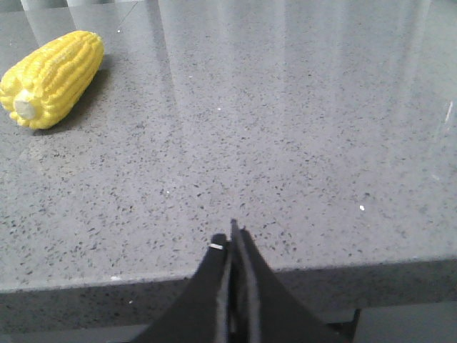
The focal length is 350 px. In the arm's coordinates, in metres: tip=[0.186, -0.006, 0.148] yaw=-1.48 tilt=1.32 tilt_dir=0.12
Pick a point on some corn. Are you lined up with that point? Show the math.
Corn: at (40, 88)
Where the gripper would land if lowered straight down: (246, 332)
Offset right in the image ≈ -0.141 m
Offset up in the image ≈ 0.170 m
Image right, in the arm's axes = (cos(yaw), sin(yaw)) = (cos(-1.48), sin(-1.48)) = (0.091, -0.996)
Image up, in the arm's axes = (-sin(yaw), cos(yaw)) = (0.996, 0.091)
Move = offset right × image right + offset up × image up = -0.141 × (0.091, -0.996) + 0.170 × (0.996, 0.091) = (0.156, 0.156) m
New position = tip + move = (0.186, -0.006) + (0.156, 0.156) = (0.342, 0.150) m
Distance to move = √(0.156² + 0.156²) = 0.221 m
Lined up (within 0.02 m)? 0.221 ≥ 0.02, so no
